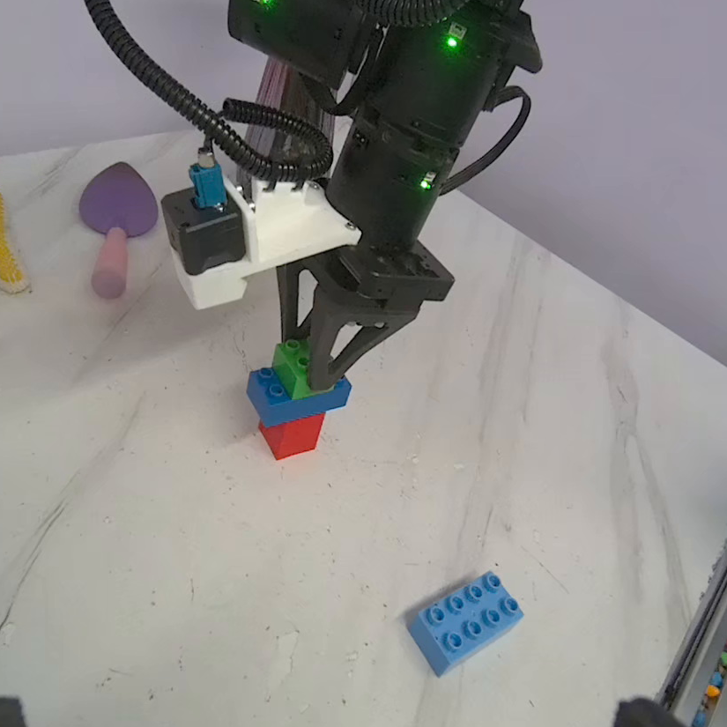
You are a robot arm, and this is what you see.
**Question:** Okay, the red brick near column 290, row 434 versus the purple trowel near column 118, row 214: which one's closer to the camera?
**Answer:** The red brick.

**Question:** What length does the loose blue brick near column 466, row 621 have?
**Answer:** Roughly 6.7cm.

